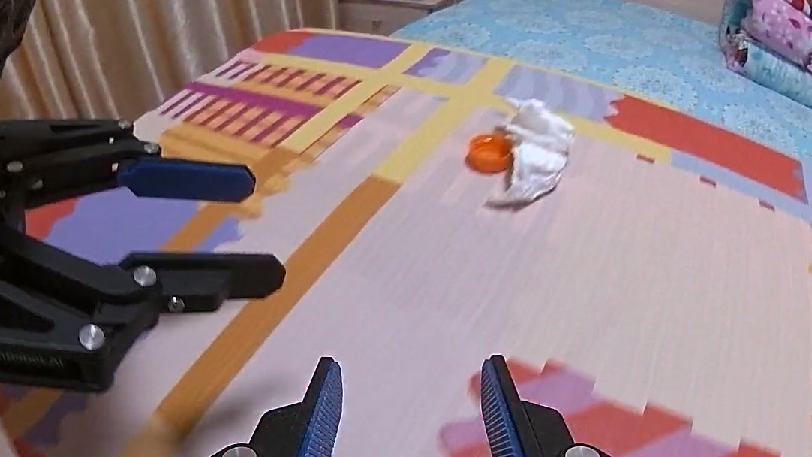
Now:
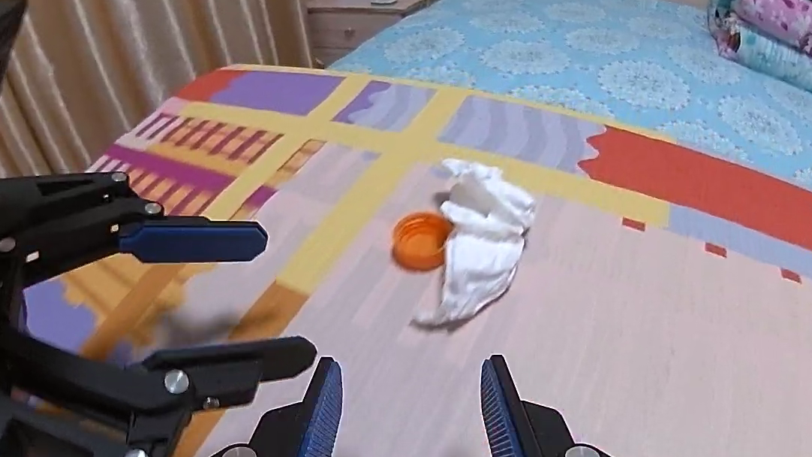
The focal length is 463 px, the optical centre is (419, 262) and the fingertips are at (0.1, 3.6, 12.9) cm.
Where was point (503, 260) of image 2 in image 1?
[553, 163]
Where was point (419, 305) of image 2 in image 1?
[489, 193]
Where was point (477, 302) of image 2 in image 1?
[535, 190]
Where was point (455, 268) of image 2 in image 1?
[522, 162]
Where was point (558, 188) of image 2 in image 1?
[588, 131]
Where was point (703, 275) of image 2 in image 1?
[699, 197]
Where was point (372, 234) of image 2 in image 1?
[448, 149]
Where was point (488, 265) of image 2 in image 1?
[544, 164]
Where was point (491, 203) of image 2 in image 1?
[544, 127]
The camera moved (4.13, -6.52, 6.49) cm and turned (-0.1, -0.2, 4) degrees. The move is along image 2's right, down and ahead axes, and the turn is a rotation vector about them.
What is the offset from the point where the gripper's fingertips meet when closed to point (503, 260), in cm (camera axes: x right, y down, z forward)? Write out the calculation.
Match in image 1: (553, 163)
Lens distortion: small
Without the rotation = (553, 163) rotated by (0.1, 0.2, -4) degrees = (548, 153)
Disparity in y = 153 - 260 = -107 px
Pixels from centre = 153 - 262 = -109 px
Depth = (focal length * move down - pixels from centre * move ahead) / disparity = (463 * (-6.52) - (-109) * 6.49) / (-107) = (-3018.76 - (-707.41)) / (-107) = -2311.35 / (-107) = 21.6 cm
Right of the camera = (x - centre x) * depth / focal length = (503 - 419) * 21.6 / 463 = 3.9 cm
Down from the camera = (y - centre y) * depth / focal length = (260 - 262) * 21.6 / 463 = -0.1 cm
From the fingertips = (right, down, depth) - fingertips = (3.9, -0.1, 21.6) - (0.1, 3.6, 12.9) = (3.8, -3.7, 8.7) cm
If I closed now, would that point be between the fingertips? no
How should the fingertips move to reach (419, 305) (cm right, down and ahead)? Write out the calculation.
Match in image 1: (489, 193)
Lens distortion: small
Without the rotation = (489, 193) rotated by (0.1, 0.2, -4) degrees = (486, 187)
Disparity in y = 187 - 305 = -118 px
Pixels from centre = 187 - 262 = -75 px
Depth = (focal length * move down - pixels from centre * move ahead) / disparity = (463 * (-6.52) - (-75) * 6.49) / (-118) = (-3018.76 - (-486.75)) / (-118) = -2532.01 / (-118) = 21.5 cm
Right of the camera = (x - centre x) * depth / focal length = (419 - 419) * 21.5 / 463 = 0.0 cm
Down from the camera = (y - centre y) * depth / focal length = (305 - 262) * 21.5 / 463 = 2.0 cm
From the fingertips = (right, down, depth) - fingertips = (0.0, 2.0, 21.5) - (0.1, 3.6, 12.9) = (-0.1, -1.6, 8.6) cm
If I closed now, would that point be between the fingertips? no
